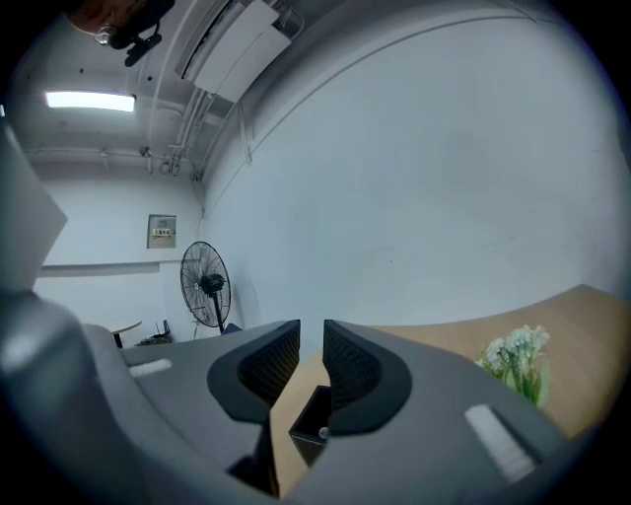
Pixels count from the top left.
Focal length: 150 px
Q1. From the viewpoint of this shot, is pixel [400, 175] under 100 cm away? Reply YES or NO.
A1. YES

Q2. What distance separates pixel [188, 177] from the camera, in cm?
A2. about 213.5 cm

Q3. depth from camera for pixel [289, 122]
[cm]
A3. about 86.5 cm

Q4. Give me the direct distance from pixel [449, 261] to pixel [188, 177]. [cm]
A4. about 353.5 cm

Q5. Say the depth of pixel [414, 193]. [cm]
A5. about 46.4 cm

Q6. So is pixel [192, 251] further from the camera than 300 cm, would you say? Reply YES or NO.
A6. NO

